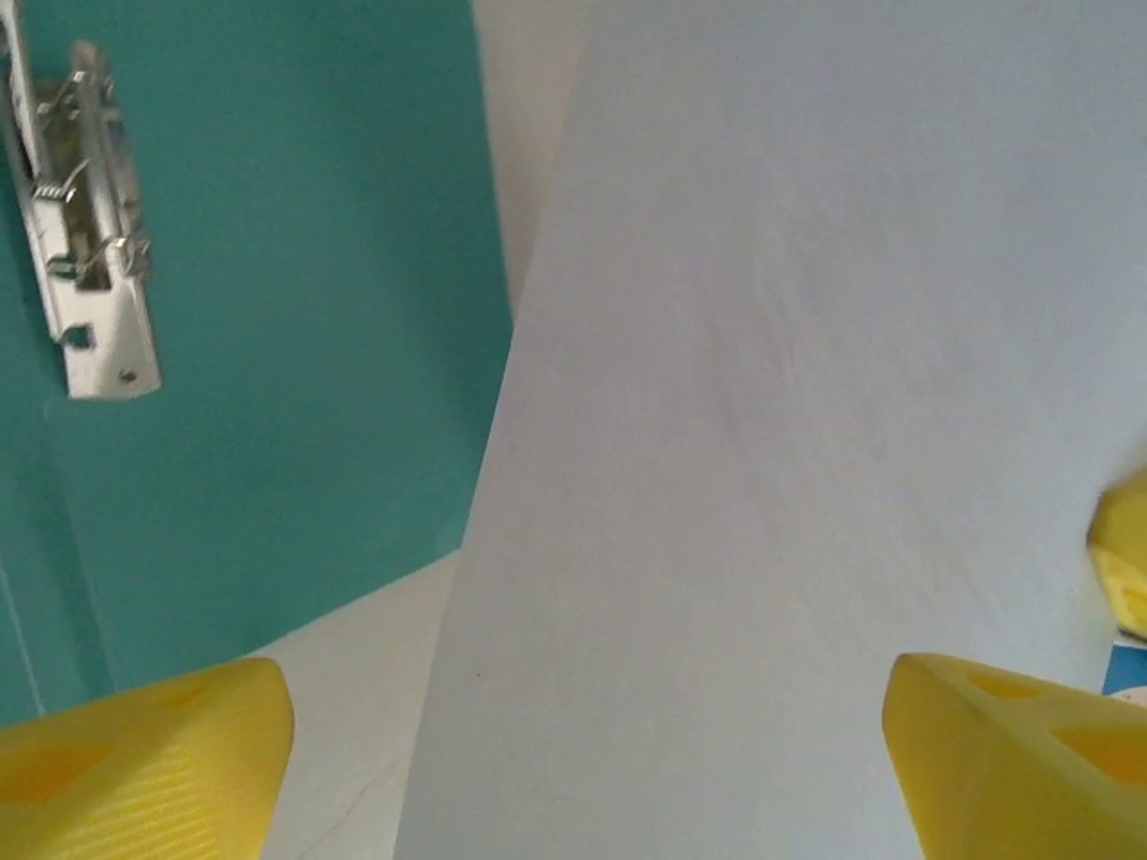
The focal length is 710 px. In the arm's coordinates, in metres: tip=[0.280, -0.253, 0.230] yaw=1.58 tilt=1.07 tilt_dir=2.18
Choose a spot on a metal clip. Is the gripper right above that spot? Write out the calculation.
Metal clip: pixel (74, 169)
Where the gripper would land: (15, 578)
Error right in the image ≈ 0.008 m
Error up in the image ≈ 0.128 m
Image right, in the arm's axes = (cos(yaw), sin(yaw)) = (cos(1.58), sin(1.58)) = (-0.009, 1.000)
Image up, in the arm's axes = (-sin(yaw), cos(yaw)) = (-1.000, -0.009)
Move = error right × image right + error up × image up = 0.008 × (-0.009, 1.000) + 0.128 × (-1.000, -0.009) = (-0.128, 0.007) m
Target = tip + move = (0.280, -0.253) + (-0.128, 0.007) = (0.152, -0.246) m
Length of the move = √((-0.128)² + 0.007²) = 0.128 m
Lined up (within 0.02 m)? 0.128 ≥ 0.02, so no
